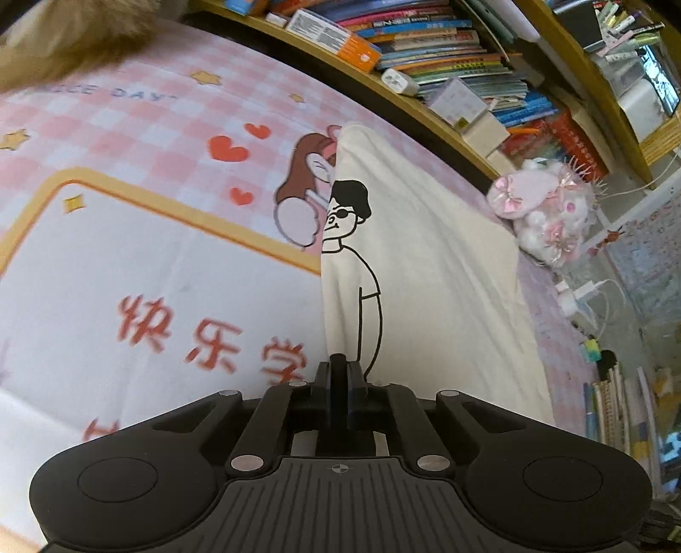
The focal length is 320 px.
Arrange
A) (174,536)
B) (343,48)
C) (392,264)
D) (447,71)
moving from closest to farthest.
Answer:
1. (174,536)
2. (392,264)
3. (343,48)
4. (447,71)

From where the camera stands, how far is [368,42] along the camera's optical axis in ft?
1.198

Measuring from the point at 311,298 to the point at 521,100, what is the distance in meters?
0.537

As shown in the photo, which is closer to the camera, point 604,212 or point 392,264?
point 392,264

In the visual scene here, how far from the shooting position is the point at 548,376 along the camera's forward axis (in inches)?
12.71

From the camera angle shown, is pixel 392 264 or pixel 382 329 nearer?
pixel 382 329

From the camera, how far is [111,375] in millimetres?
106

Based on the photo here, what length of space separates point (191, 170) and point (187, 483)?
19.1 centimetres

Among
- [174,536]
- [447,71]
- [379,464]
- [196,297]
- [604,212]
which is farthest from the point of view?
[604,212]

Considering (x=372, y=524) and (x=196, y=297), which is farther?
(x=196, y=297)

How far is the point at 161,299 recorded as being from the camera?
5.33 inches

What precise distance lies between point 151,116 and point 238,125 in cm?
7.6

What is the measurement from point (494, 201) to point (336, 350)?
1.423 feet

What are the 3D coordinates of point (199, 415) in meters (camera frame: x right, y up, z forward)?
(-0.038, -0.033, 0.075)

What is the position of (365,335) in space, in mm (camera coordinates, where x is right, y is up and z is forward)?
(13, -23, 167)

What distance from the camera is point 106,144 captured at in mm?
151

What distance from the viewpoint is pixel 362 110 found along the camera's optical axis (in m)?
0.386

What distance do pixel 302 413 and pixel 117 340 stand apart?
0.302ft

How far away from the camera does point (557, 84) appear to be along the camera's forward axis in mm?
429

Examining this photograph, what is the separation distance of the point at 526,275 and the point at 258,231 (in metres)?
0.409

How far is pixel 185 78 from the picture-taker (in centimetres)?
22.6

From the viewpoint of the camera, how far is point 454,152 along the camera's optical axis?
48.4 cm

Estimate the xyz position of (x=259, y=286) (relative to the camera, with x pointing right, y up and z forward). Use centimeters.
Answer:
(-4.4, 0.3, 17.0)
